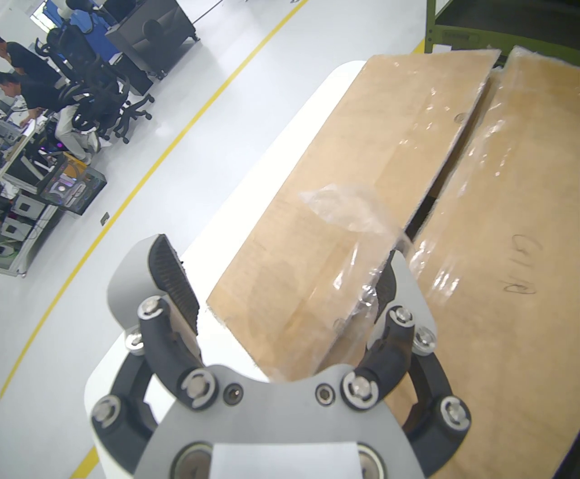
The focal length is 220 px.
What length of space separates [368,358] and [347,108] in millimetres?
220

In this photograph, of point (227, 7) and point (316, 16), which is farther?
point (227, 7)

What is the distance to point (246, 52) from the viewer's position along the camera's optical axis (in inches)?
78.76

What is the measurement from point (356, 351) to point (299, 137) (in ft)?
1.370

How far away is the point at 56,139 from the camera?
2.462m

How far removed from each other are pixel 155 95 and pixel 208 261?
3.129 meters

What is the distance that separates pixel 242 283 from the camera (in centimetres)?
19.0

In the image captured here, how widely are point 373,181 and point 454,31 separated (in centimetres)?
84.6

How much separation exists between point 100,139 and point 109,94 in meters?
0.867

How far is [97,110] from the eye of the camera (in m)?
2.232

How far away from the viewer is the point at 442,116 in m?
0.158

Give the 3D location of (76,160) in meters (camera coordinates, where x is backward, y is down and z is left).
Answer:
(-2.012, -0.806, 2.038)

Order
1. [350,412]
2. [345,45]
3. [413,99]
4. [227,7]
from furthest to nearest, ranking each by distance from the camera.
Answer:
[227,7], [345,45], [413,99], [350,412]

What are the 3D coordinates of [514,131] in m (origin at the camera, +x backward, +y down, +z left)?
(-0.133, -0.075, -0.159)

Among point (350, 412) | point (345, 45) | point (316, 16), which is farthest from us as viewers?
point (316, 16)

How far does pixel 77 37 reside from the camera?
5.940 ft

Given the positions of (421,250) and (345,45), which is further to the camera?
(345,45)

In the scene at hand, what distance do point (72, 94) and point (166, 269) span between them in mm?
3160

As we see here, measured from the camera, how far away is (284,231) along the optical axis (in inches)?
7.51

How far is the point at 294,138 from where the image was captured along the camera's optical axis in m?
0.449

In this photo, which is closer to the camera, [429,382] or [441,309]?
[429,382]

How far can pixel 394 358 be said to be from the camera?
0.068 metres

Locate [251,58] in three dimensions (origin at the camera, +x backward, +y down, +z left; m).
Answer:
(-1.925, -1.693, 0.289)
